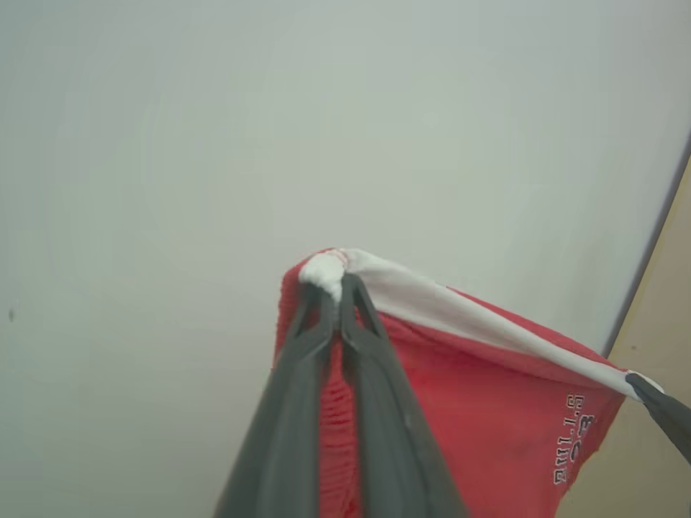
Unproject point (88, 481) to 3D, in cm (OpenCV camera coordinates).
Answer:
(-25.1, 21.9, 30.2)

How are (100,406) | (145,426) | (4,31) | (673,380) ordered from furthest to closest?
(673,380)
(145,426)
(100,406)
(4,31)

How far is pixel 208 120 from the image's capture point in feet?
1.083

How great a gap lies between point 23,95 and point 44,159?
46 mm

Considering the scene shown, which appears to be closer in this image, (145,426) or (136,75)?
(136,75)

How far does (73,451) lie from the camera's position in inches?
11.41

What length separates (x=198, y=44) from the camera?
0.310 m

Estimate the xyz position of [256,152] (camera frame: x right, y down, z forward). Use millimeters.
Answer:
(-97, -117, 378)

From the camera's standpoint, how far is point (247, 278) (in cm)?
37.6

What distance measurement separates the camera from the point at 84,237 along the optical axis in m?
0.270

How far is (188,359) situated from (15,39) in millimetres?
303

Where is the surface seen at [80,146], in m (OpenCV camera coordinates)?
(-0.209, -0.090, 0.258)

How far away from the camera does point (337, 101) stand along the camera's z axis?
43.7 cm

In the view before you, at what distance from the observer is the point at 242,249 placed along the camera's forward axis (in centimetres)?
37.2

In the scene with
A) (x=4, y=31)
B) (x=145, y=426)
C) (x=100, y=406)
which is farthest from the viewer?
(x=145, y=426)

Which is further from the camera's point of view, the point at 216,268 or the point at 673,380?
the point at 673,380

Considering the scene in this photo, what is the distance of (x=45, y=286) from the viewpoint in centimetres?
25.8

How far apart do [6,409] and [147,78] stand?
0.994 feet

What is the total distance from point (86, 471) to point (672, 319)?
4.389 ft

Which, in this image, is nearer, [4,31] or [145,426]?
[4,31]

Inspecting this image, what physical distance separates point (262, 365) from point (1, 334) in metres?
0.247

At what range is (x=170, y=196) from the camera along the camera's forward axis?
0.311 meters

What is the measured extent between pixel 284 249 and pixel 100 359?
0.218 m
